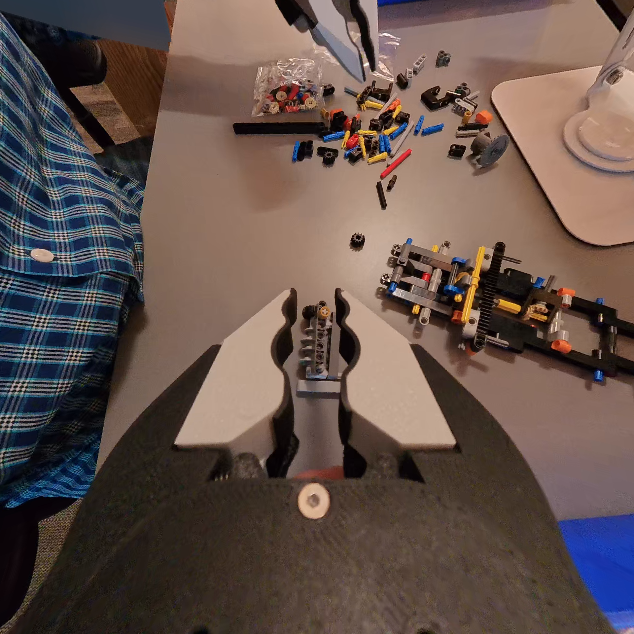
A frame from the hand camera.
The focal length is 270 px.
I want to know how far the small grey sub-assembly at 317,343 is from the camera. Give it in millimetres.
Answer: 192 mm.
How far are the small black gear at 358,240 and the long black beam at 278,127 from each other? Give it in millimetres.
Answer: 172 mm.
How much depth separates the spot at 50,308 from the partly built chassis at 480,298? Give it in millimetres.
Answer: 50 mm.
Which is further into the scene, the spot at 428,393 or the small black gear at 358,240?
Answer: The small black gear at 358,240.
